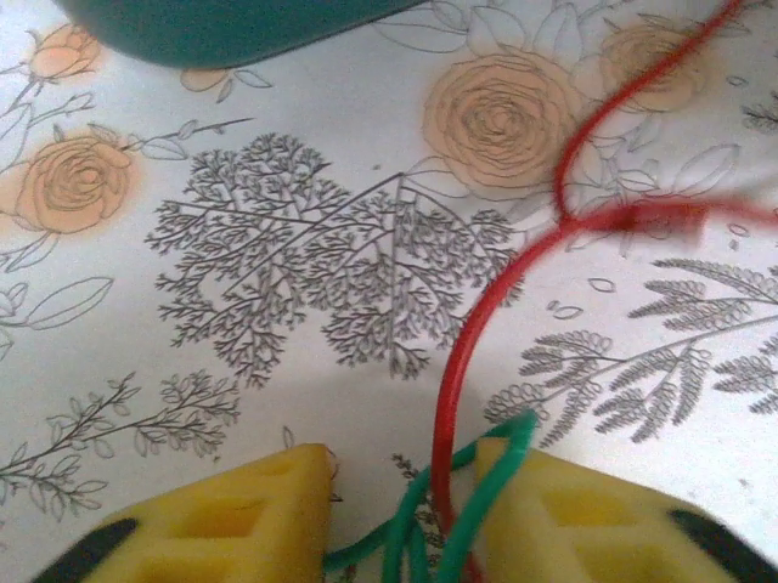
### Before grasping the teal bin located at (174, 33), what lateral and vertical alignment move is needed? Give it in centimeters. Answer in JSON. Count right and up as positive.
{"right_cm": -5, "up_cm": 8}

### Tell me how much farther the gripper must advance to line up with the teal bin. Give it in centimeters. Answer in JSON.
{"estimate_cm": 5}

